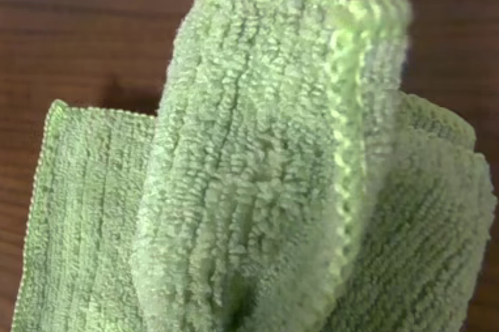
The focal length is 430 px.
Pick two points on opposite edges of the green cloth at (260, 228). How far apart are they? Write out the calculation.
Real size ≈ 14.8 cm
Opposite edges: (28, 228), (487, 228)
Apparent size = 487 - 28 = 459 px
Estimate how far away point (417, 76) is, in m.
0.13
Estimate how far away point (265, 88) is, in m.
0.09
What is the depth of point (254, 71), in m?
0.09
